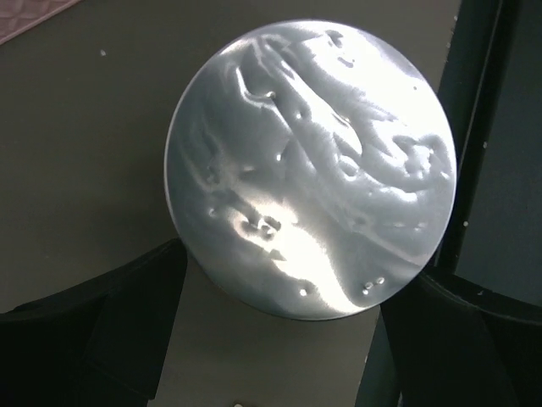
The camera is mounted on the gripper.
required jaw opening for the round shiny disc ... 7.8 cm
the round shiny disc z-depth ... 8.4 cm
